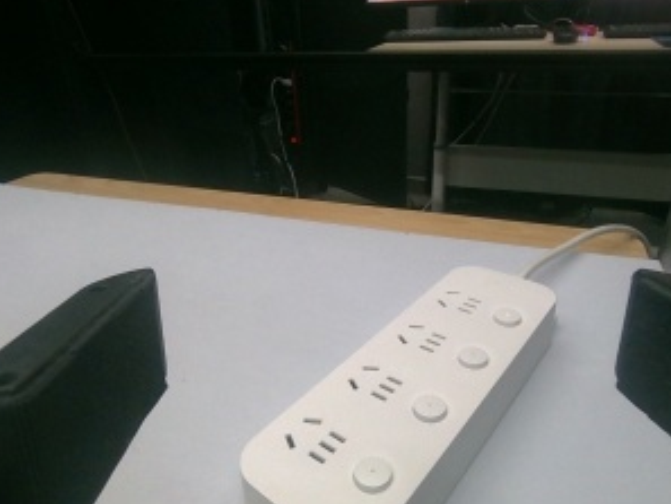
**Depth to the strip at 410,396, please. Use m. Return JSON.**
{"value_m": 0.219}

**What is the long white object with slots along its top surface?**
A power strip.

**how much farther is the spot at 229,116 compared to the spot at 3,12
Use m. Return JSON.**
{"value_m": 0.460}

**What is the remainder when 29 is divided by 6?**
Five.

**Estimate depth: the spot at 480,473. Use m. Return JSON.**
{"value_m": 0.218}

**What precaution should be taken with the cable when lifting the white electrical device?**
Avoid pulling or straining it.

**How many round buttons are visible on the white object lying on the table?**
There are four round buttons.

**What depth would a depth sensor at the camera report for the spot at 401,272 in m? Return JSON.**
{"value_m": 0.381}

